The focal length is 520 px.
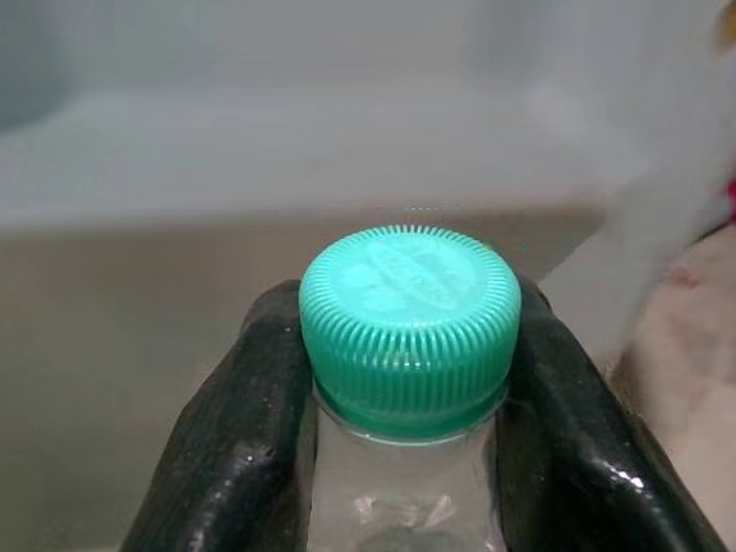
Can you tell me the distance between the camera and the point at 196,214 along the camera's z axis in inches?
5.69

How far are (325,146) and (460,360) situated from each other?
0.117 meters

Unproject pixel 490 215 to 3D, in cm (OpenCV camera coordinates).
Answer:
(3.9, -1.9, 16.5)

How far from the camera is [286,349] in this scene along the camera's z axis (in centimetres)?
6.7

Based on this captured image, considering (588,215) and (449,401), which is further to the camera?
(588,215)

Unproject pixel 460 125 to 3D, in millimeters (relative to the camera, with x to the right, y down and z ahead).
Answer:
(32, -52, 179)

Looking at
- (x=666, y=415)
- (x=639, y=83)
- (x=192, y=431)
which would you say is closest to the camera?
(x=192, y=431)

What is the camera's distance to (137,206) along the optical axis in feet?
0.466

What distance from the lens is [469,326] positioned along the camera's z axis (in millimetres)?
65

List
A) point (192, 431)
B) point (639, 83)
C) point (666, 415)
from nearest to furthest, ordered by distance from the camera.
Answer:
point (192, 431) < point (639, 83) < point (666, 415)

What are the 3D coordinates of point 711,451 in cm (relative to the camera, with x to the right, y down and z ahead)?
(57.0, 29.2, 86.9)

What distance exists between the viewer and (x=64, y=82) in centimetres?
17.2

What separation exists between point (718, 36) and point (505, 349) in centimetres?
11.6

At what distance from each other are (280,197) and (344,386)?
0.092 metres

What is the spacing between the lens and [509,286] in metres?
0.072

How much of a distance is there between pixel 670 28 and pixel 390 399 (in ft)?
0.447

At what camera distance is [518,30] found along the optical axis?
184 millimetres

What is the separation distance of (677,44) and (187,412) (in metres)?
0.151

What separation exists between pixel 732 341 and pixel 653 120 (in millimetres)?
1115

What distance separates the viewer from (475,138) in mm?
174

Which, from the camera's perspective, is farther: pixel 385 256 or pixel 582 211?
pixel 582 211

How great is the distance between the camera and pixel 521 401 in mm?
67

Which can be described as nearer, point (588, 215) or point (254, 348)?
point (254, 348)
